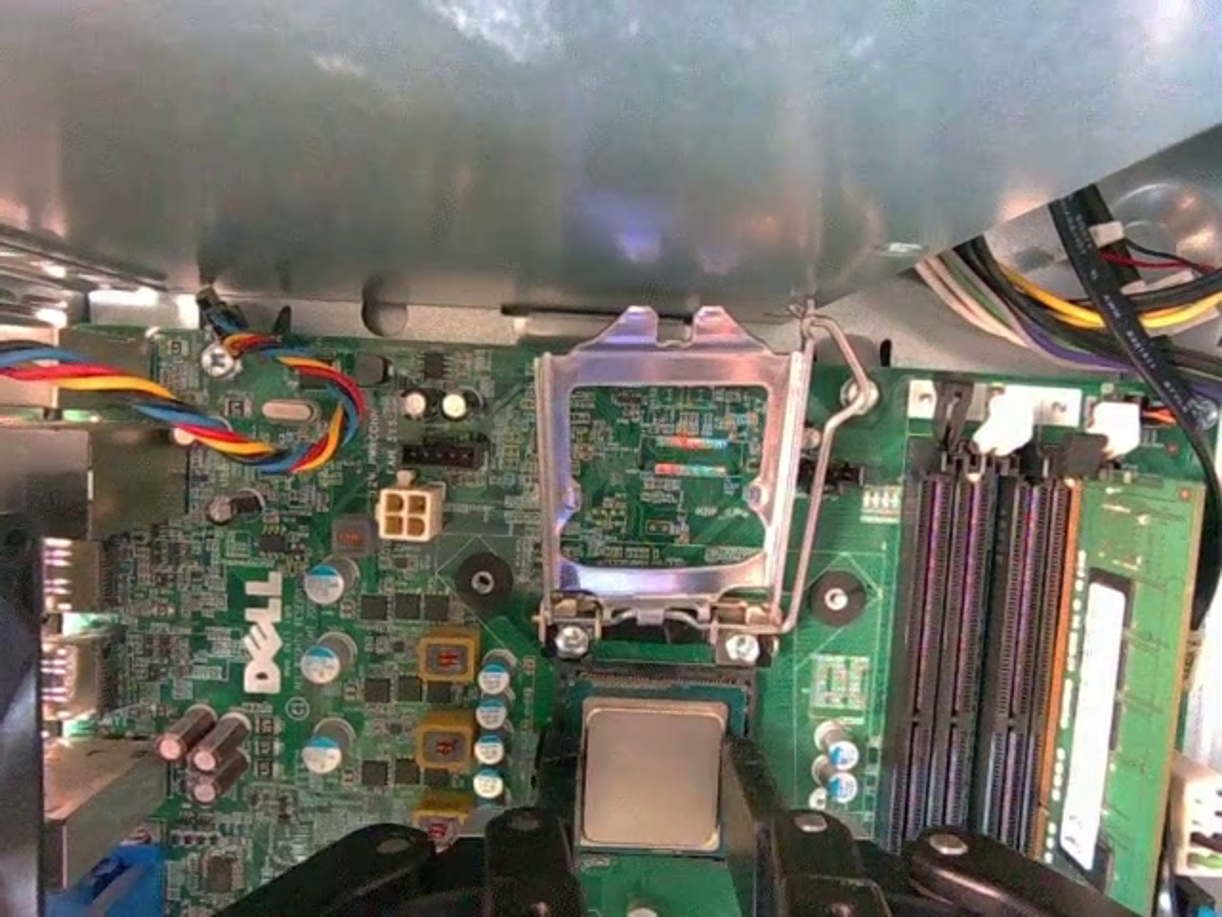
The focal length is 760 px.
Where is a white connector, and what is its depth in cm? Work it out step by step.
Pixel: (409, 507)
Opposite edges: (379, 504), (440, 509)
Apparent size = sqrt((440 - 379)^2 + (509 - 504)^2) = 61 px
Actual size ≈ 1.2 cm
Depth = focal length * actual size / apparent size = 760 * 1.2 / 61 = 15.0 cm
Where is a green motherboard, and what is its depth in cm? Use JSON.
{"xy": [663, 453], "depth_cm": 16.0}
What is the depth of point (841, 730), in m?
0.164
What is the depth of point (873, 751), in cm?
16.6
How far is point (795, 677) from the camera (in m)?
0.165
